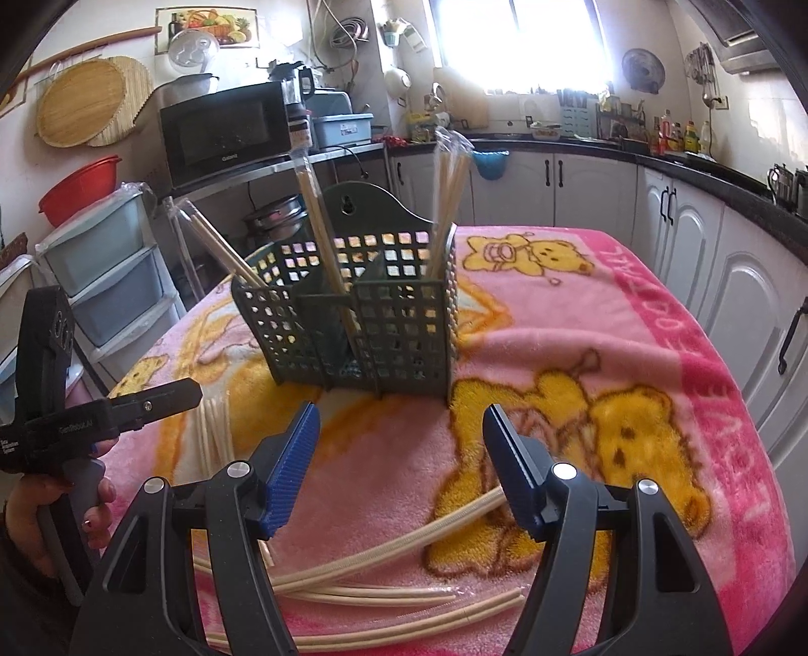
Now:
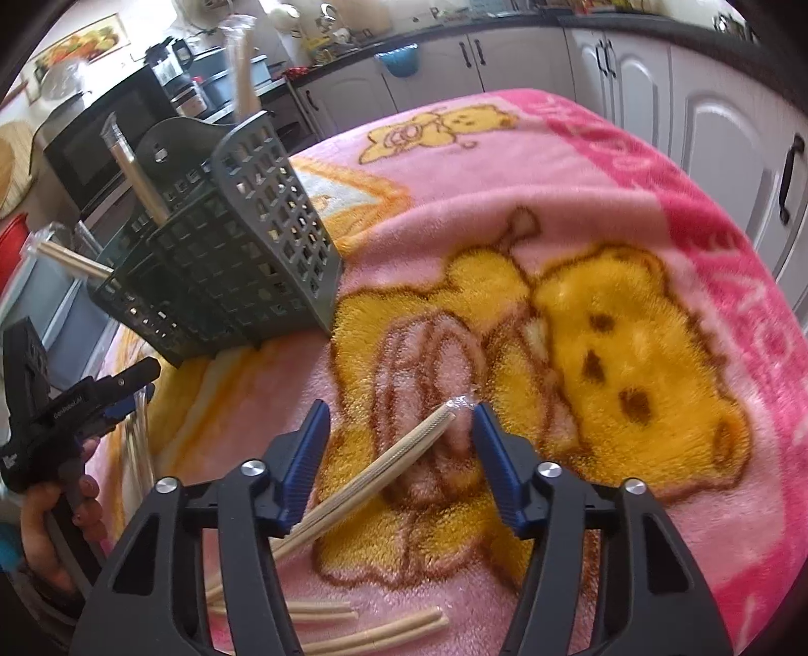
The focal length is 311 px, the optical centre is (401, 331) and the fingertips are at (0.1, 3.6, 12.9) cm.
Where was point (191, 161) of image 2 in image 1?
[372, 226]
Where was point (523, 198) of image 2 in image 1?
[595, 343]
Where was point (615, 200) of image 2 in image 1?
[652, 354]
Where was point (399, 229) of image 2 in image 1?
[507, 342]
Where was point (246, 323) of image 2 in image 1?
[382, 375]
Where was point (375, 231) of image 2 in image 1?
[488, 337]
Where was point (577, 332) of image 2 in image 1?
[613, 436]
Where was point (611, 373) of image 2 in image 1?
[629, 463]
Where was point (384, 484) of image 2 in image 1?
[489, 509]
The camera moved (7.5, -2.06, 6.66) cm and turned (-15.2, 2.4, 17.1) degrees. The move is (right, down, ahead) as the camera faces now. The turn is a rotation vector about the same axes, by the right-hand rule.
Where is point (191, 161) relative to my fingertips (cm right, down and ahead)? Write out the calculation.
Match in image 1: (372, 226)
Lens distortion: too large to triangulate
Estimated depth ≈ 14.7 cm
Right of the camera ≈ -13.9 cm
Down from the camera ≈ -11.3 cm
From the fingertips = (right, down, depth) - fingertips = (-13.9, -11.3, 14.7) - (0.1, 3.6, 12.9) = (-14.0, -14.9, 1.8) cm
If I closed now, would that point be between the fingertips? no
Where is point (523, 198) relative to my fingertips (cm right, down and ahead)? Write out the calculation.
Match in image 1: (595, 343)
Lens distortion: too large to triangulate
Estimated depth ≈ 17.3 cm
Right of the camera ≈ 7.8 cm
Down from the camera ≈ -8.5 cm
From the fingertips = (right, down, depth) - fingertips = (7.8, -8.5, 17.3) - (0.1, 3.6, 12.9) = (7.7, -12.1, 4.4) cm
If I closed now, would that point be between the fingertips? no
